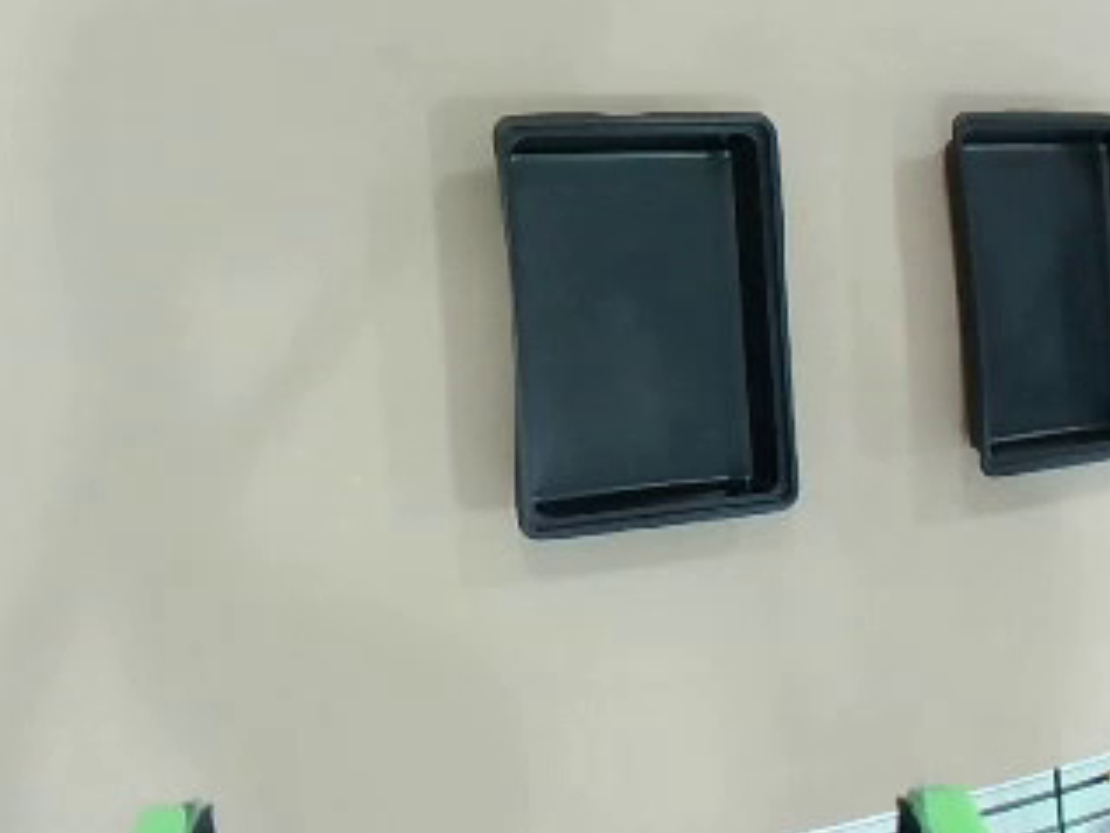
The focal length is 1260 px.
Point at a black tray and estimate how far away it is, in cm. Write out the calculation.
Pixel: (639, 218)
Edges: (634, 117), (658, 522)
Apparent size = √((658 - 634)² + (522 - 117)²) = 406 px
Real size ≈ 18.8 cm
Distance = focal length · real size / apparent size = 1260 · 18.8 / 406 = 58.3 cm
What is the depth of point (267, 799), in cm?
56.9
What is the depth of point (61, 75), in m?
0.52
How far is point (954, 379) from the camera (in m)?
0.66
